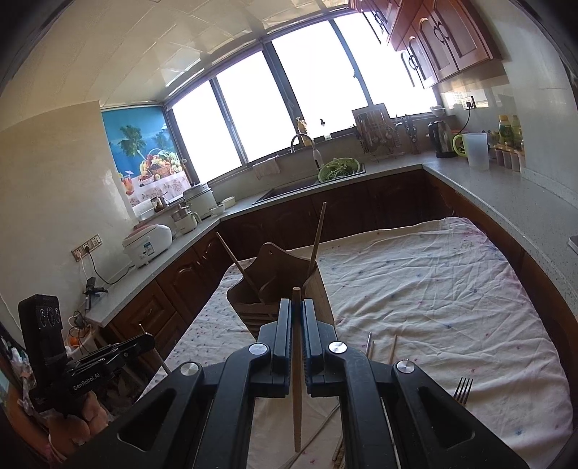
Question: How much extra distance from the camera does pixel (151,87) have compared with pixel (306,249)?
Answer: The gap is 2.5 feet.

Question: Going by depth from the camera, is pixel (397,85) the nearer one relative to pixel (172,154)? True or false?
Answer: True

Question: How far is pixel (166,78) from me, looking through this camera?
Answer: Its depth is about 4.8 feet.

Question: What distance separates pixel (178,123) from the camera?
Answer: About 6.7 feet.

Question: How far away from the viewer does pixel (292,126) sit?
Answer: That's 6.0 feet.

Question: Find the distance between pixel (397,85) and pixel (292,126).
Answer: 3.5 feet

